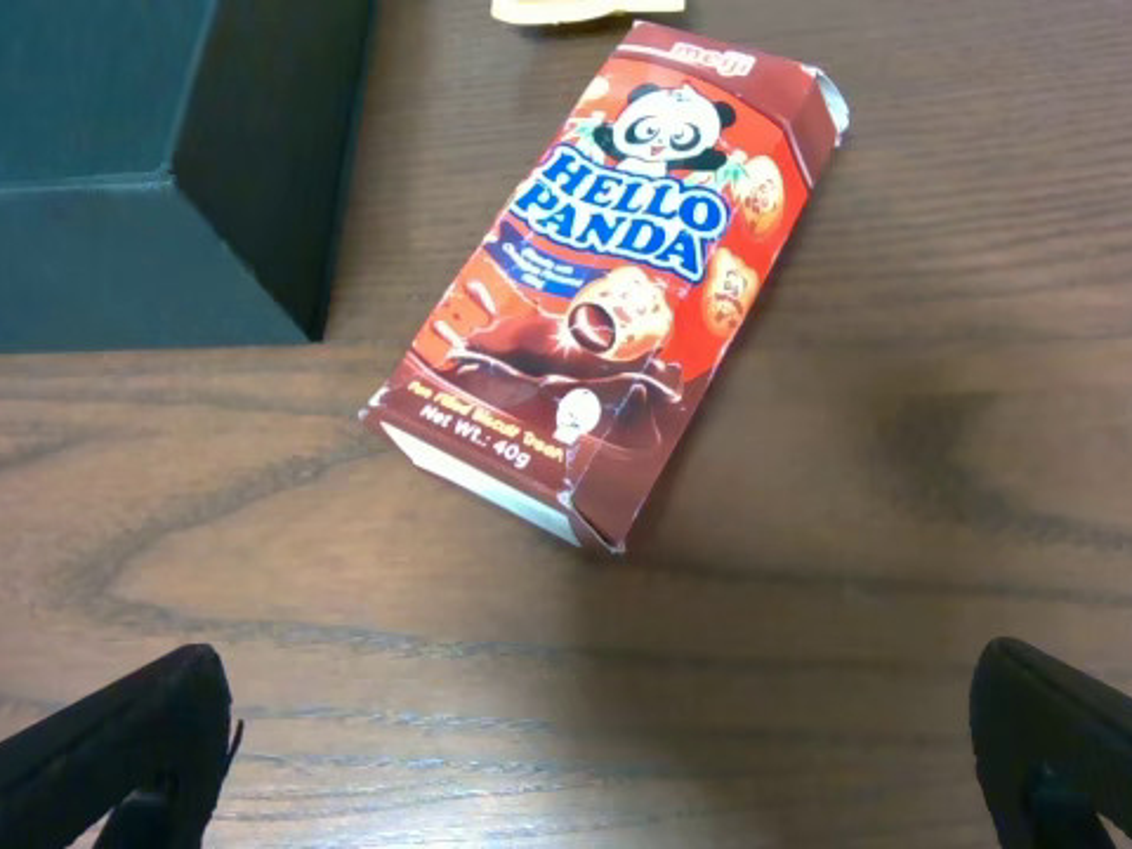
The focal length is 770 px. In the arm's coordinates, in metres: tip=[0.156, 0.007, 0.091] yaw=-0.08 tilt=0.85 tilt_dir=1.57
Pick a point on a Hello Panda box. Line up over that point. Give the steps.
Hello Panda box: at (538, 397)
Where the gripper would land: (624, 731)
Error right in the image ≈ -0.017 m
Error up in the image ≈ 0.071 m
Image right, in the arm's axes = (cos(yaw), sin(yaw)) = (cos(-0.08), sin(-0.08)) = (0.997, -0.080)
Image up, in the arm's axes = (-sin(yaw), cos(yaw)) = (0.080, 0.997)
Move = error right · image right + error up · image up = -0.017 · (0.997, -0.080) + 0.071 · (0.080, 0.997) = (-0.011, 0.072) m
New position = tip + move = (0.156, 0.007) + (-0.011, 0.072) = (0.145, 0.079) m
Length of the move = √((-0.011)² + 0.072²) = 0.073 m
Lined up already (within 0.02 m)? 0.073 ≥ 0.02, so no
